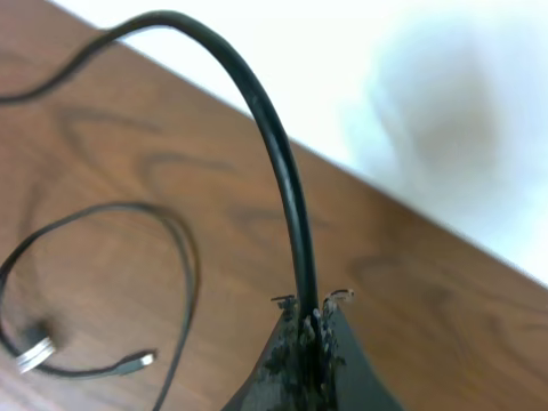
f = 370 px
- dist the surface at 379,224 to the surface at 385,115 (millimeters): 142
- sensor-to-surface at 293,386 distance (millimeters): 64
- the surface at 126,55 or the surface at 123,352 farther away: surface at 126,55
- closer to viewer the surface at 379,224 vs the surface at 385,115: surface at 385,115
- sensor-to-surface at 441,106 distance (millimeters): 262
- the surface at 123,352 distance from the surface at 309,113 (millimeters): 274
